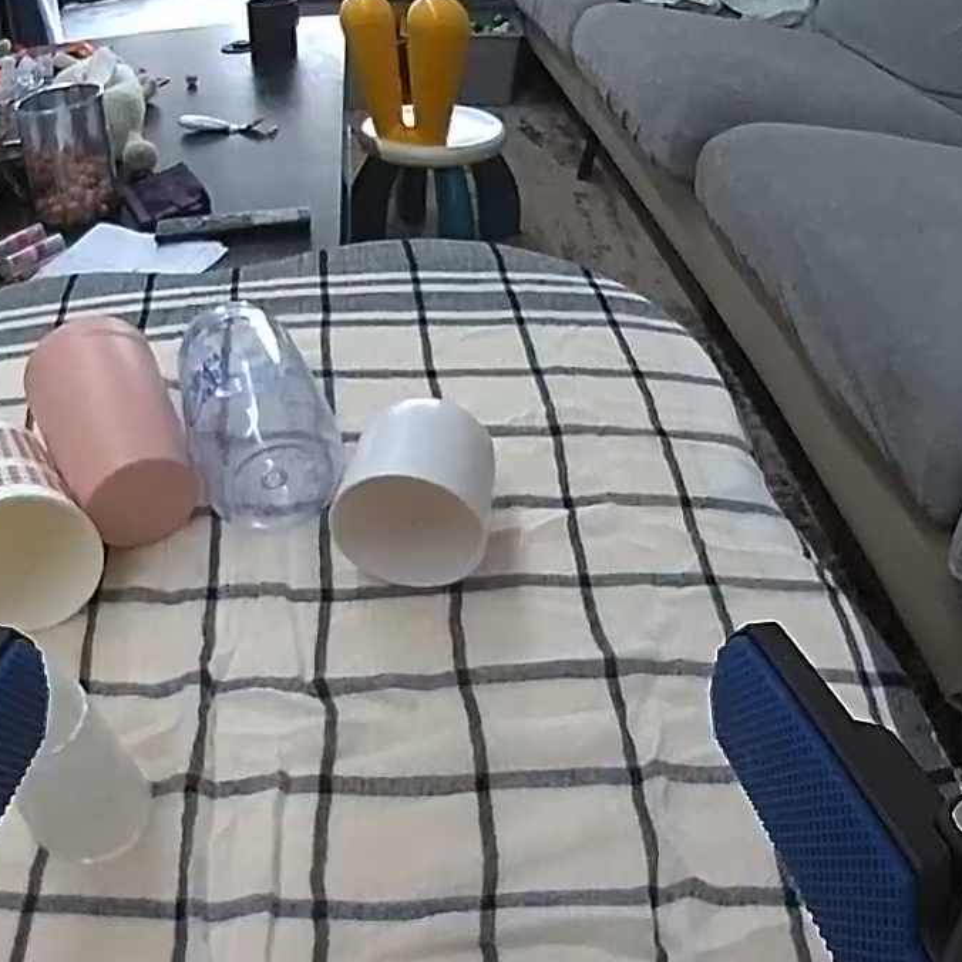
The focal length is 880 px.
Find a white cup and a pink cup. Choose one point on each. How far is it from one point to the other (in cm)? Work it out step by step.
White cup: pixel (409, 515), depth ≈ 36.3 cm
Pink cup: pixel (100, 406), depth ≈ 40.3 cm
Gap across the image ≈ 15.2 cm
Depth gap = 40.3 − 36.3 = 4.0 cm
Distance = √(gap across the image² + depth gap²) = √(15.2² + 4.0²) = 15.7 cm
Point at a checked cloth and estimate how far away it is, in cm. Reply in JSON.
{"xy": [448, 958], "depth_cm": 25.0}
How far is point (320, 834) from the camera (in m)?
0.291
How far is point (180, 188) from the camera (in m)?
0.926
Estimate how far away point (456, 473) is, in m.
0.358
